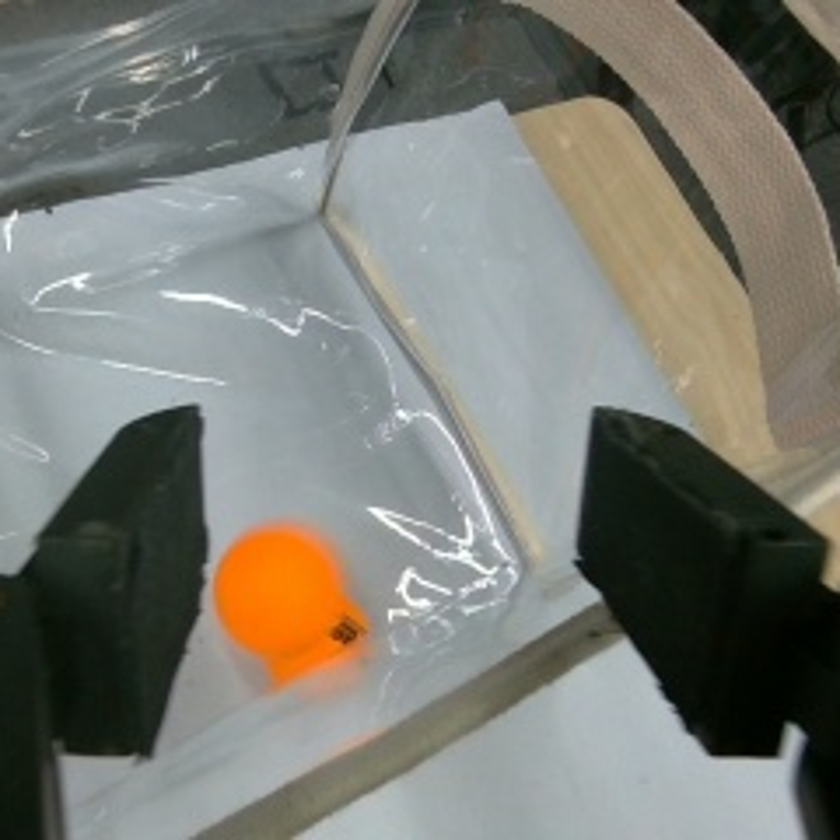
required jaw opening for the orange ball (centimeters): 4.9
